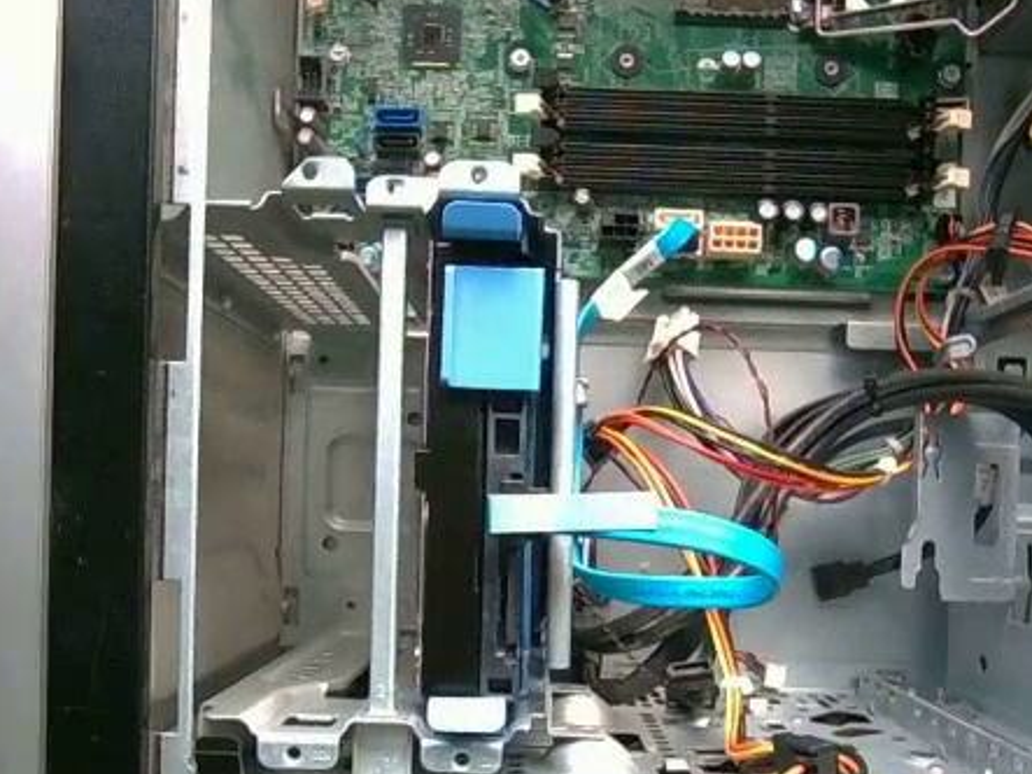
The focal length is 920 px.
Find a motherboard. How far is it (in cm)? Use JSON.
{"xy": [648, 80], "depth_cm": 33.6}
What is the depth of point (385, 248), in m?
0.200
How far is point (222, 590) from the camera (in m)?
0.266
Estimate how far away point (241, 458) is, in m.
0.293
